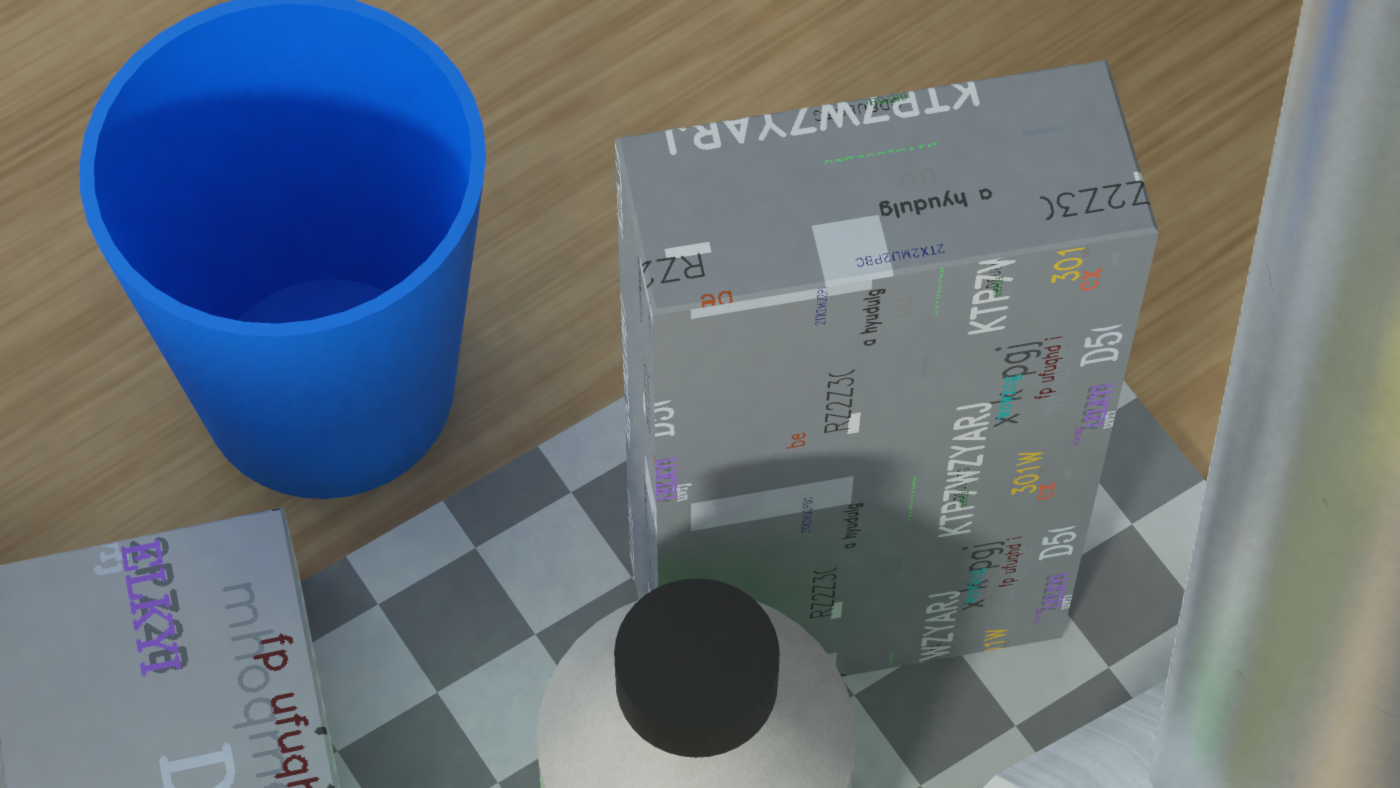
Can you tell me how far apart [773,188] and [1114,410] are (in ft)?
0.315

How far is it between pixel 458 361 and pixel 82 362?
88 mm

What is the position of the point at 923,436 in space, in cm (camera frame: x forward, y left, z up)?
(64.5, -4.3, -0.8)

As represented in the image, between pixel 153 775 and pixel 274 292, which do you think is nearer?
pixel 153 775

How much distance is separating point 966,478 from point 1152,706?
3.47 inches

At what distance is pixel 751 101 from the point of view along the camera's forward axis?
2.679 feet

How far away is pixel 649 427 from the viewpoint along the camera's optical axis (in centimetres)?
63.3

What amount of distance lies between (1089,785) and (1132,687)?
0.560 feet

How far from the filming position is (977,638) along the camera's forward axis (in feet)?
2.417

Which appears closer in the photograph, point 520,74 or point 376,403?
point 376,403

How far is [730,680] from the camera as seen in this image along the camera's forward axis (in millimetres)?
605

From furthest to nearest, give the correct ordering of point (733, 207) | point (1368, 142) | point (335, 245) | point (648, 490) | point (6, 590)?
point (335, 245), point (6, 590), point (648, 490), point (733, 207), point (1368, 142)

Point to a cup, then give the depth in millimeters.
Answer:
(295,224), 770 millimeters

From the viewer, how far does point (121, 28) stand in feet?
2.711

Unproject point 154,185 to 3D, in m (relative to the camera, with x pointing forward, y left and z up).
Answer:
(0.726, 0.118, 0.045)

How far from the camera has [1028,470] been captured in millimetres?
667

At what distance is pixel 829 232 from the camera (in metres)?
0.591

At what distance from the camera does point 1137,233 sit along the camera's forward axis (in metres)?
0.591

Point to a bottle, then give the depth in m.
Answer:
(696, 699), 0.603 m
